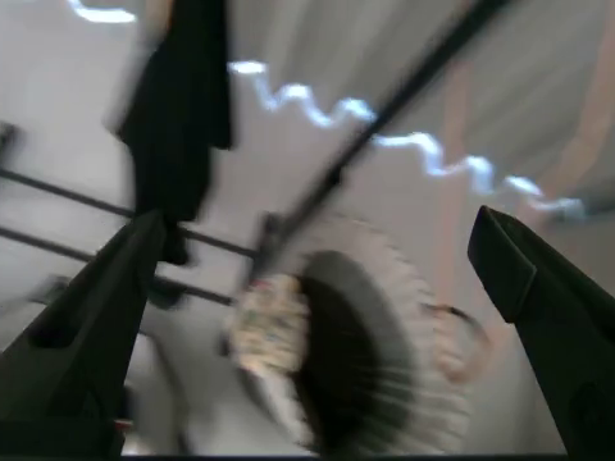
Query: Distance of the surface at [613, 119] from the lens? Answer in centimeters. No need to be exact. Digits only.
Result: 102
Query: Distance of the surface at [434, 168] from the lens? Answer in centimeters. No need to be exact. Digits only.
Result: 136
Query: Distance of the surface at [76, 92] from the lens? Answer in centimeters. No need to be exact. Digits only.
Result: 108
